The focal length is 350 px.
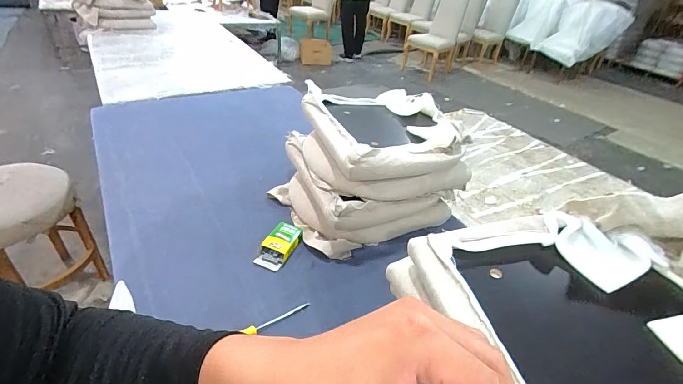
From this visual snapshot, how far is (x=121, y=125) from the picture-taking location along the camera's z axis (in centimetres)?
156.3

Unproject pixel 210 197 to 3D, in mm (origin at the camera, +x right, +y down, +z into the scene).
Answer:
(-458, 20, 1222)

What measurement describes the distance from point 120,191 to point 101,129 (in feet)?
1.705

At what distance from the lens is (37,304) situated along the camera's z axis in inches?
11.12

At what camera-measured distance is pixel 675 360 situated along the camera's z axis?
1.723ft

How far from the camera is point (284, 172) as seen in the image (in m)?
1.285

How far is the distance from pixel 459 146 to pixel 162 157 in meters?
1.153

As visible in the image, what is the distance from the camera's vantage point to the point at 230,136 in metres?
1.548

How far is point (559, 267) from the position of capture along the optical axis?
64.2 centimetres

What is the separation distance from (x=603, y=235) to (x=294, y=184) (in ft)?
2.826

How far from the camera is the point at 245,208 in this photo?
116.0cm

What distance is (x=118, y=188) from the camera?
117.7cm

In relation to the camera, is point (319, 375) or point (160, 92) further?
point (160, 92)

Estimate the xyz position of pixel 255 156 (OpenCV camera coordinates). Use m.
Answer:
(-0.342, -0.142, 1.401)

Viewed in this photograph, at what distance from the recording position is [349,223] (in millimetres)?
944

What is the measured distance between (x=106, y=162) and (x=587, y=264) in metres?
1.541

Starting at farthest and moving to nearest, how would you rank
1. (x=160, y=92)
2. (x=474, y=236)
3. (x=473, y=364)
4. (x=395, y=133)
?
(x=160, y=92)
(x=395, y=133)
(x=474, y=236)
(x=473, y=364)

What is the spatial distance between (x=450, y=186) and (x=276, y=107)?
95.7 cm

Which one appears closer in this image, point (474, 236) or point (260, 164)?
point (474, 236)

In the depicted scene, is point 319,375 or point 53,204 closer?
point 319,375

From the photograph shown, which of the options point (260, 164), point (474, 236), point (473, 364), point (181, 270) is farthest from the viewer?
point (260, 164)

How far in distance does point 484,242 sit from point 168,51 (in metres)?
2.361

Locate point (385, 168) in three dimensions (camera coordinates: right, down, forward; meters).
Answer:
(0.111, -0.061, 0.891)
